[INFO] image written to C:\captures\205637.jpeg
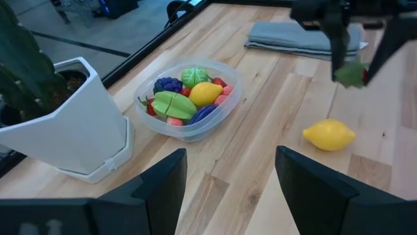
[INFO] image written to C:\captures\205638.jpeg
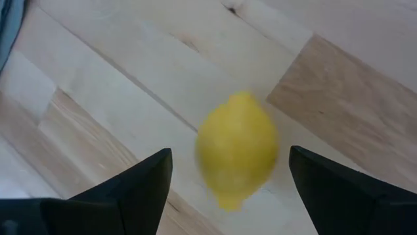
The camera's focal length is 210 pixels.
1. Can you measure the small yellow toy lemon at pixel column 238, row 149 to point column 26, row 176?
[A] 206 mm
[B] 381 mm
A
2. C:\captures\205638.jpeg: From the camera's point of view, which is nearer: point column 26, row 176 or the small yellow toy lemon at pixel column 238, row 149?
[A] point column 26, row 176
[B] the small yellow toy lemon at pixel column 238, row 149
B
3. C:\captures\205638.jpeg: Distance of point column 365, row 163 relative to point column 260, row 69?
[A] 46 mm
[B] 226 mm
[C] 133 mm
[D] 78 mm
D
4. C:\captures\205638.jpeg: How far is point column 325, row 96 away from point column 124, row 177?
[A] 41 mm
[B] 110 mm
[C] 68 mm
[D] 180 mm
B
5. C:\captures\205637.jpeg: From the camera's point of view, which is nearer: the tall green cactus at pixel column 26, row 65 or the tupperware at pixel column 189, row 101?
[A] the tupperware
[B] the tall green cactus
B
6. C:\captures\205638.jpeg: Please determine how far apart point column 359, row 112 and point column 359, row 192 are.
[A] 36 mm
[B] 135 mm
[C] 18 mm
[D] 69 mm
D
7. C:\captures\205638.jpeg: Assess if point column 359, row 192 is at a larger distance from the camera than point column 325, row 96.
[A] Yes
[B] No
B
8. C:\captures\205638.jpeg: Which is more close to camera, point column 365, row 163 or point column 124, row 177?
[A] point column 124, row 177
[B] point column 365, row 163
A
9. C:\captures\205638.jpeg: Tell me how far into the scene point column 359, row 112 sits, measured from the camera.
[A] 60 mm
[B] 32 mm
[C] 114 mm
C
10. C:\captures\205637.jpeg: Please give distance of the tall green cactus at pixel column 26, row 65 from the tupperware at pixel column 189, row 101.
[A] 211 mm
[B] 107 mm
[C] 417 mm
A
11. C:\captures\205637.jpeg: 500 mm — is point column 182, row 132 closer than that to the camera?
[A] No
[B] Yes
B
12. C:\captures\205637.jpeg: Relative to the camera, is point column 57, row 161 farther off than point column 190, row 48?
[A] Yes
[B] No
B
